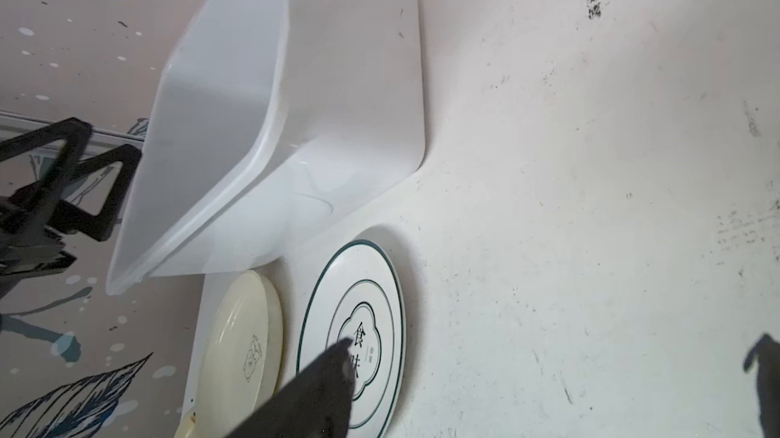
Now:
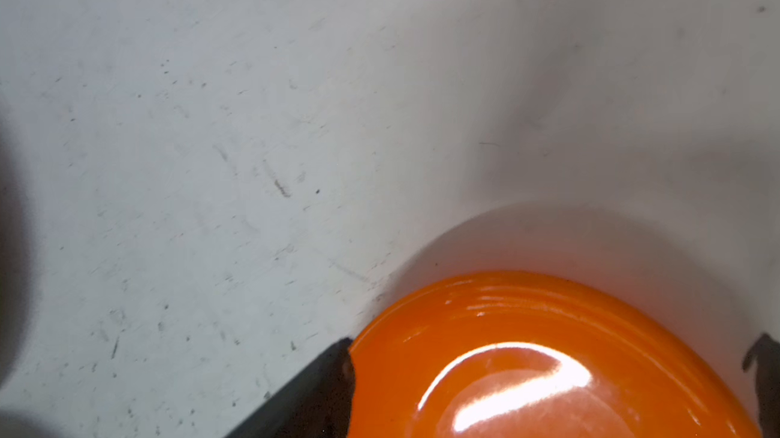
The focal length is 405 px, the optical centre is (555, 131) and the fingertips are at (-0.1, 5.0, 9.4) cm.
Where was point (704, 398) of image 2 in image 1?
out of view
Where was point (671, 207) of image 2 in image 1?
out of view
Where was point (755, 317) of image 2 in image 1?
out of view
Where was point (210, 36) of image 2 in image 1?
[544, 283]
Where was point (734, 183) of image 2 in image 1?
out of view
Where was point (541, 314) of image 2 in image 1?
out of view
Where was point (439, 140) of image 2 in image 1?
[678, 410]
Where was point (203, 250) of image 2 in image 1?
[512, 414]
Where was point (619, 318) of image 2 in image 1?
out of view
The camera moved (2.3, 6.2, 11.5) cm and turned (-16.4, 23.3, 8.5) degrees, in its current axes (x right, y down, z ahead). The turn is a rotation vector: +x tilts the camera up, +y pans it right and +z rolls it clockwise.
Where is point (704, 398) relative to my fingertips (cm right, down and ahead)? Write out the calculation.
In image 1: out of view, so can't triangulate
Depth by eye ≈ 11.4 cm
Right of the camera ≈ 4.2 cm
Down from the camera ≈ 7.0 cm
From the fingertips = (right, down, depth) − fingertips = (4.2, 7.0, 11.4) − (-0.1, 5.0, 9.4) = (4.3, 2.0, 2.0) cm
Between the fingers? no
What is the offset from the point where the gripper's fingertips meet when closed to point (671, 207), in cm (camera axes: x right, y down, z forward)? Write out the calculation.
In image 1: out of view, so can't triangulate
Depth by eye ≈ 12.0 cm
Right of the camera ≈ 3.4 cm
Down from the camera ≈ 2.1 cm
From the fingertips = (right, down, depth) − fingertips = (3.4, 2.1, 12.0) − (-0.1, 5.0, 9.4) = (3.5, -2.9, 2.6) cm
Between the fingers? no
